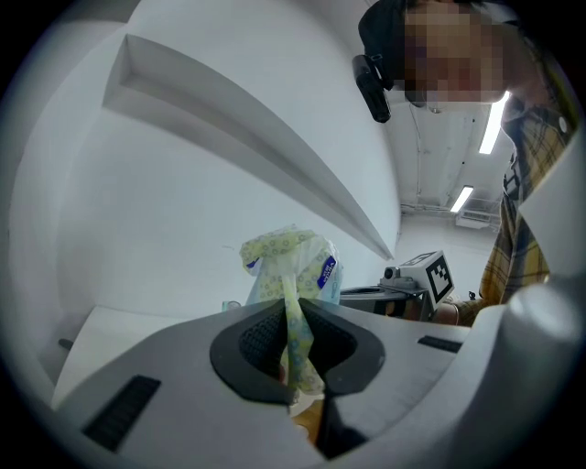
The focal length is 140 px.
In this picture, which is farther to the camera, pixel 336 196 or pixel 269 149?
pixel 336 196

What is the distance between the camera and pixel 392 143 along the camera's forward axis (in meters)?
1.68

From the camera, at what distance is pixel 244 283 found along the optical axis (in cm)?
51.8

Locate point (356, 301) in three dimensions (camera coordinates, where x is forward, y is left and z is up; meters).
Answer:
(0.158, -0.082, -0.088)

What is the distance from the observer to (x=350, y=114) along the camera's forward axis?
2.050 ft

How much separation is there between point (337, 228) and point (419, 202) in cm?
369.6

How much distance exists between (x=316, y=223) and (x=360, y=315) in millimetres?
722

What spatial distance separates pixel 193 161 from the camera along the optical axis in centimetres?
33.6

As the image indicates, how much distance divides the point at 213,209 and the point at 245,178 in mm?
158

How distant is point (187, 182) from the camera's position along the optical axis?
1.104ft

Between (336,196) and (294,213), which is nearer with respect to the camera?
(294,213)

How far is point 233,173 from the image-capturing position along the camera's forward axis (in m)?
0.43

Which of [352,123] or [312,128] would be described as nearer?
[312,128]

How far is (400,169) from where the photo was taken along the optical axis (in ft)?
7.10

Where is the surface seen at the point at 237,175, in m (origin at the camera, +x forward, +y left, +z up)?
(0.440, 0.191, 0.201)

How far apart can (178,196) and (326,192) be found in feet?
2.37

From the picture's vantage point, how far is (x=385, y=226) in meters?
1.63
